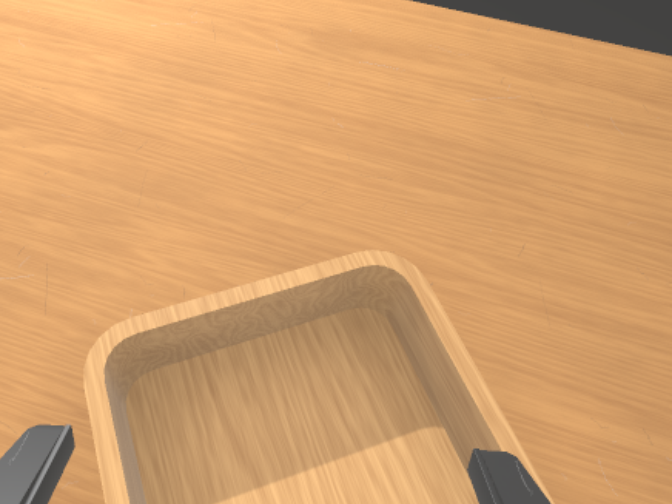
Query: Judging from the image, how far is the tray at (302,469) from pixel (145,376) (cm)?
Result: approx. 7.4 cm
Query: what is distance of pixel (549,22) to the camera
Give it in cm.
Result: approx. 171.3 cm
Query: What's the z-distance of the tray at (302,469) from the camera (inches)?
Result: approx. 8.1 in
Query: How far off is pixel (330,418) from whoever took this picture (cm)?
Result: approx. 21.8 cm
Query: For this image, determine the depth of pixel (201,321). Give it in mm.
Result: approx. 202 mm
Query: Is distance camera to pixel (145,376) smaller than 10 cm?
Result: no
